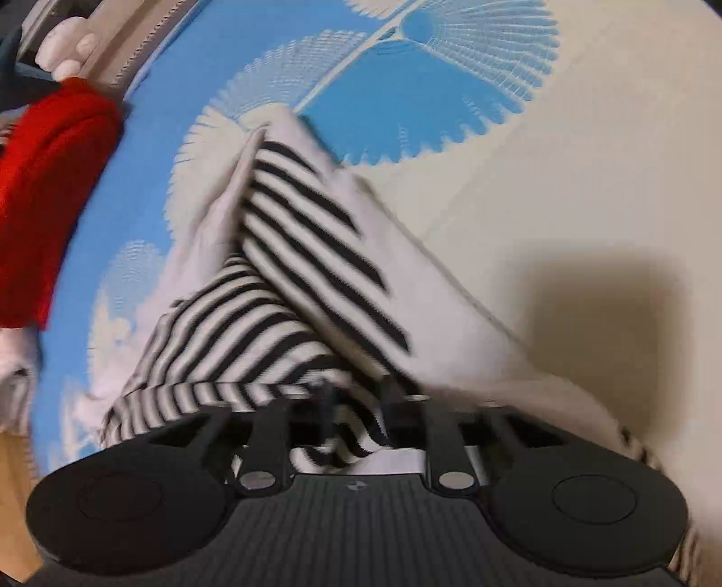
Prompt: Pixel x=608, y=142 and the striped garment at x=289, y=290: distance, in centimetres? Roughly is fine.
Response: 22

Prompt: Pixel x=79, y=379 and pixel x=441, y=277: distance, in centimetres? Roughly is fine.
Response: 59

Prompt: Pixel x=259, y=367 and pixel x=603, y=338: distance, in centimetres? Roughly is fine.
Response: 17

